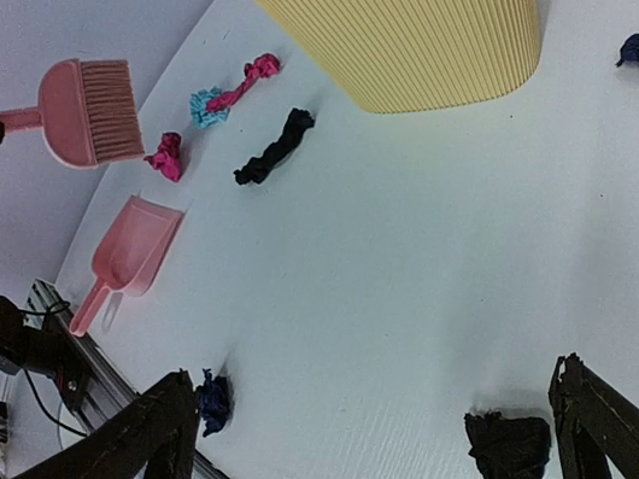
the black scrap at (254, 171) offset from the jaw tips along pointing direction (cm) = 31.8
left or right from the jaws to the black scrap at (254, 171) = left
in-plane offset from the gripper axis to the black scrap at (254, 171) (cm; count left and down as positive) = (11.9, 7.8)
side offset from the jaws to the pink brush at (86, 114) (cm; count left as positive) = 29.2
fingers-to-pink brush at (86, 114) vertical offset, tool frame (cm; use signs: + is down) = -0.3
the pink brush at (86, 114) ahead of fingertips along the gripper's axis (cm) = 28.9
